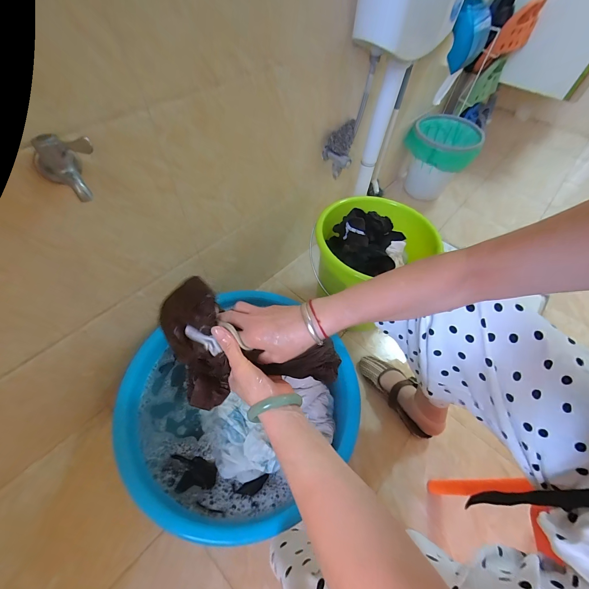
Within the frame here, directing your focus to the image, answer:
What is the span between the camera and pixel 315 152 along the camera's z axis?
2.474 feet

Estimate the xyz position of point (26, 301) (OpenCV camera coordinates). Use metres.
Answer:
(-0.414, 0.010, 0.428)

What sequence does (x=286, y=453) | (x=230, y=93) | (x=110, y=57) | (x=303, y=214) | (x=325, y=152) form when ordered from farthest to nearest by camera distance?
(x=303, y=214), (x=325, y=152), (x=230, y=93), (x=110, y=57), (x=286, y=453)

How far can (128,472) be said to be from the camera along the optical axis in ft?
1.659

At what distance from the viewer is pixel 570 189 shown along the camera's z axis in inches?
56.69

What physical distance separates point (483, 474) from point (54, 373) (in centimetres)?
97.1

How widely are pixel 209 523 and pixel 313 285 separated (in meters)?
0.697

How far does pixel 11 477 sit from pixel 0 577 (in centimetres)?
17.0

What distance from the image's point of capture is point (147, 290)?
59.4 centimetres

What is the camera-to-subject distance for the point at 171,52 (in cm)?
38.2

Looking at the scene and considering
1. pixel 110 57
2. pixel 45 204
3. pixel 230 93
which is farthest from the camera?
pixel 230 93

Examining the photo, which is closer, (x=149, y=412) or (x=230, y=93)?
(x=230, y=93)

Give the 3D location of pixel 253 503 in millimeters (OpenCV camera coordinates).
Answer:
(-74, 380, 503)

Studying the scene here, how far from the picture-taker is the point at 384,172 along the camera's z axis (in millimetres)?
1451

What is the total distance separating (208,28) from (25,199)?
0.351 meters

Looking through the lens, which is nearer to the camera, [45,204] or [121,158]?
[45,204]

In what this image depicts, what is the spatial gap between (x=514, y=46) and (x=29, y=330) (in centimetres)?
180.7

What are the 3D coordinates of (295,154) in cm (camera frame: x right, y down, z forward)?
(0.2, -34.8, 68.9)

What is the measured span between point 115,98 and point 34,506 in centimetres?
81.5

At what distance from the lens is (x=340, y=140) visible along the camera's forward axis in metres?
0.744

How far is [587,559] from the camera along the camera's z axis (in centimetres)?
28.7

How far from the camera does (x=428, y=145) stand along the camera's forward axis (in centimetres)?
106.0

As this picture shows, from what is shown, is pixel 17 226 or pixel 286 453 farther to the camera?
pixel 17 226
